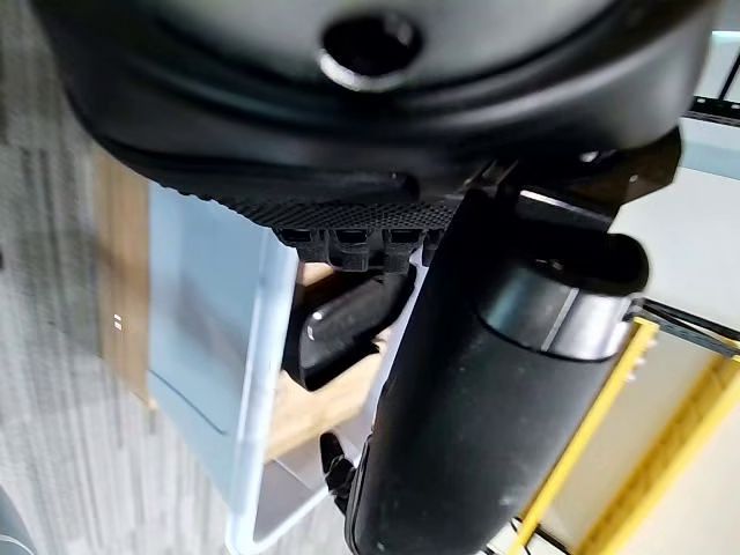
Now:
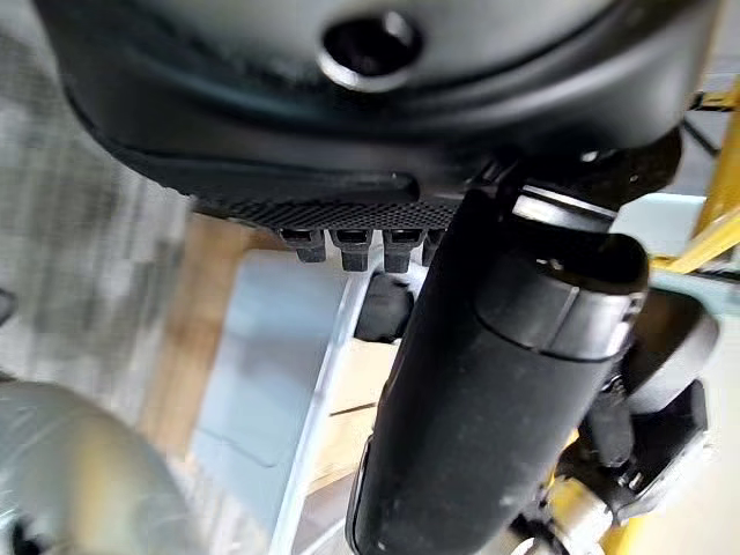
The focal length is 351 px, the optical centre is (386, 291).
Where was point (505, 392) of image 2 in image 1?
on the gripper
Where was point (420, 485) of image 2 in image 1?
on the gripper
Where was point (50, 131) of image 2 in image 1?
out of view
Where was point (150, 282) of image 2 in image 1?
[35, 201]
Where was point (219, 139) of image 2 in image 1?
on the gripper
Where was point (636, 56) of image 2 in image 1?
on the gripper
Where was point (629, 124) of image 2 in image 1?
on the gripper
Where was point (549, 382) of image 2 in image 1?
on the gripper
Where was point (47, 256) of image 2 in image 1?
out of view
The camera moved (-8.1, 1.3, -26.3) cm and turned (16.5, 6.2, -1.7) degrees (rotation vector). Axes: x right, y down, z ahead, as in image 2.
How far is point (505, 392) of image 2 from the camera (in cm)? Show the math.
Match in image 1: it moves with the camera, so can't triangulate
Estimated depth: about 6.3 cm
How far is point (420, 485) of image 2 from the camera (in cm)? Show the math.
Match in image 1: it moves with the camera, so can't triangulate
Estimated depth: about 7.6 cm
